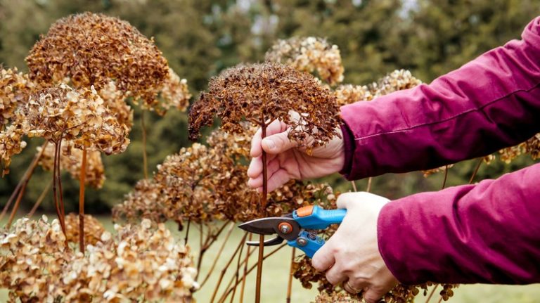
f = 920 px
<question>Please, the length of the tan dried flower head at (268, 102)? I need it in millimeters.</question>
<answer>Around 180 mm</answer>
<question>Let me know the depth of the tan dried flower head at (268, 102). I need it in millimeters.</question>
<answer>Around 1175 mm</answer>
